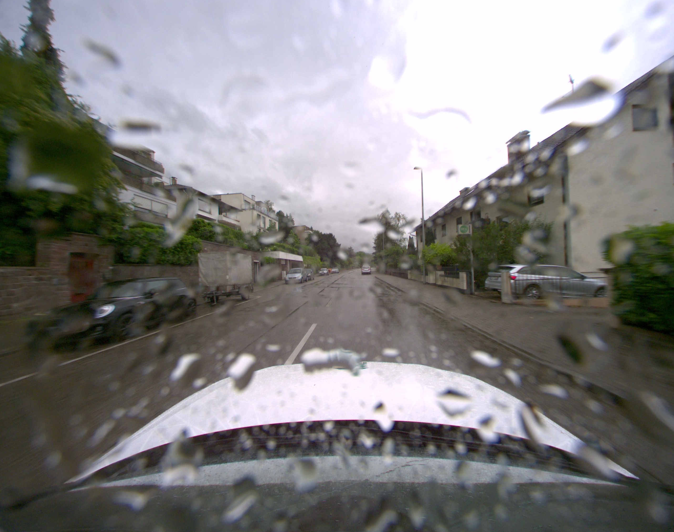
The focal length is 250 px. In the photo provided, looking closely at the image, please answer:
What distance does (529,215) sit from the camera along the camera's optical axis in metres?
14.5

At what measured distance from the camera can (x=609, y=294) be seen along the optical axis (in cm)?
518

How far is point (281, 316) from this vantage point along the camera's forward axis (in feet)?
26.2

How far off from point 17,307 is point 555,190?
2241 cm

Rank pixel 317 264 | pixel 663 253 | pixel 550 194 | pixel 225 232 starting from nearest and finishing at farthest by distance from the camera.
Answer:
pixel 663 253 → pixel 550 194 → pixel 225 232 → pixel 317 264

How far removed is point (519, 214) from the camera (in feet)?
50.8

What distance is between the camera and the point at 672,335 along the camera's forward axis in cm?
416

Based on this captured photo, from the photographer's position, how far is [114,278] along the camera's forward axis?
11.8m

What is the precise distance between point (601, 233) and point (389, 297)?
1045cm

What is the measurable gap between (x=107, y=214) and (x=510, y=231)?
1862 cm

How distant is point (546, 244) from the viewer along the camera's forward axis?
1272cm

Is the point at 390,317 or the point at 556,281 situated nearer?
the point at 390,317

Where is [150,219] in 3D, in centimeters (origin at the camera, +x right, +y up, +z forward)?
(-1765, 435, 2458)

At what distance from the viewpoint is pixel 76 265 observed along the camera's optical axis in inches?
444

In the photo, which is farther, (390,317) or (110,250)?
(110,250)

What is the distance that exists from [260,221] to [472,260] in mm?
51371

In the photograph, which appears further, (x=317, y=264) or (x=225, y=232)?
(x=317, y=264)

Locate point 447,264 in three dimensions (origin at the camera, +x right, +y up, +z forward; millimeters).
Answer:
(8269, 104, 18715)

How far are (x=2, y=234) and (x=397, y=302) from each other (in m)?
15.6

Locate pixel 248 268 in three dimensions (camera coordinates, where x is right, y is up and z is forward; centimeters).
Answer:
(-469, -15, 1367)

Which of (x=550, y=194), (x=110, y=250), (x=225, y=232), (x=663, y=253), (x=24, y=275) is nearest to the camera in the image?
(x=663, y=253)

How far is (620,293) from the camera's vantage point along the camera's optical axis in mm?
4846

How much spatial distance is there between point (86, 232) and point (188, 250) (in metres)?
4.12
